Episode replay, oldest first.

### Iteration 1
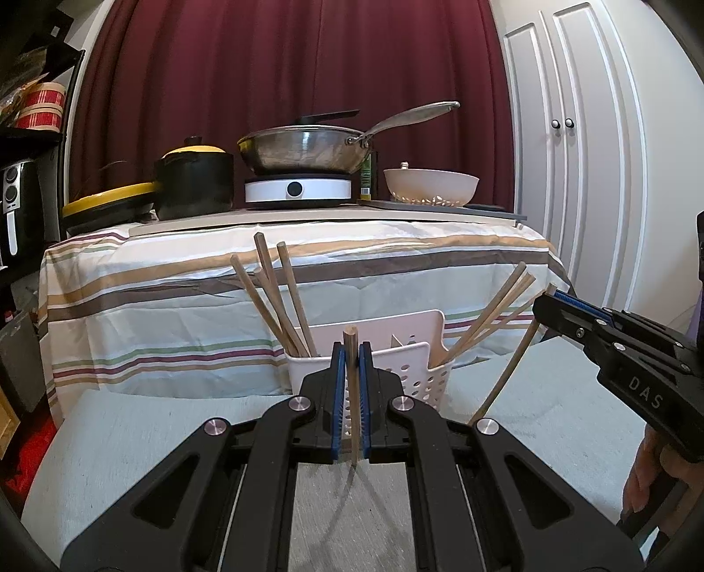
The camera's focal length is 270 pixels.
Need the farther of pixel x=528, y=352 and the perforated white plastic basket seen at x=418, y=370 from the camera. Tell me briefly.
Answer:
Pixel x=528, y=352 lies farther out.
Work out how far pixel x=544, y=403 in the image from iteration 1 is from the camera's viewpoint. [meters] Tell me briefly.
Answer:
Depth: 0.315 m.

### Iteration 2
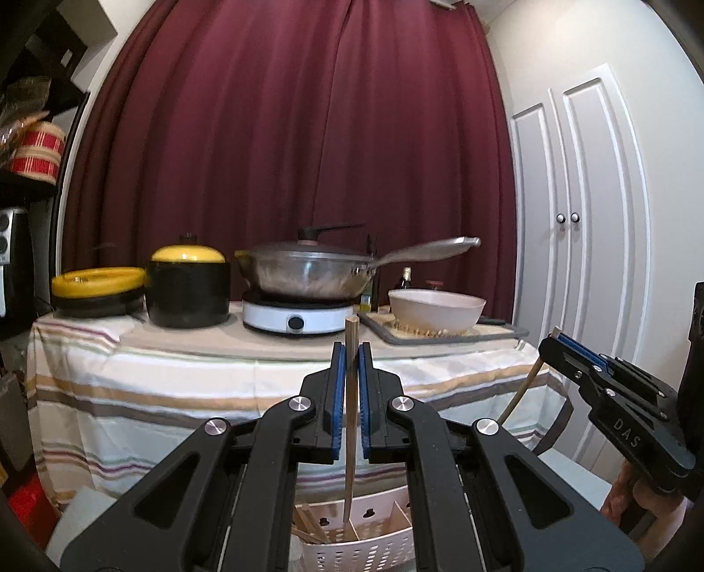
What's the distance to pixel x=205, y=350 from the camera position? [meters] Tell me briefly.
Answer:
About 0.421 m.
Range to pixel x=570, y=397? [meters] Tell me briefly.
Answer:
It's roughly 0.671 m from the lens.
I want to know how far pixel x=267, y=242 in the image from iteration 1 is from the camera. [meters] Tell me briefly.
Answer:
It's about 0.422 m away.
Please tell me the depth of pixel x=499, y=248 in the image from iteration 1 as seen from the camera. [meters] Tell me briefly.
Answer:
Looks like 0.492 m.
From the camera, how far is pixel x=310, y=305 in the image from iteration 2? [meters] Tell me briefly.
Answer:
I'd estimate 0.500 m.
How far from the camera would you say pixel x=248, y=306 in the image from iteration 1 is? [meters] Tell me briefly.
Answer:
The camera is 0.422 m from pixel x=248, y=306 in the image from iteration 1.
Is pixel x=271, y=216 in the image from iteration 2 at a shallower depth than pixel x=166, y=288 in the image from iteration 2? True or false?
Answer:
false
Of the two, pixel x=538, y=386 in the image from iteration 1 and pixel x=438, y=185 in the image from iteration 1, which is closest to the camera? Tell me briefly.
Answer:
Pixel x=538, y=386 in the image from iteration 1, I think.
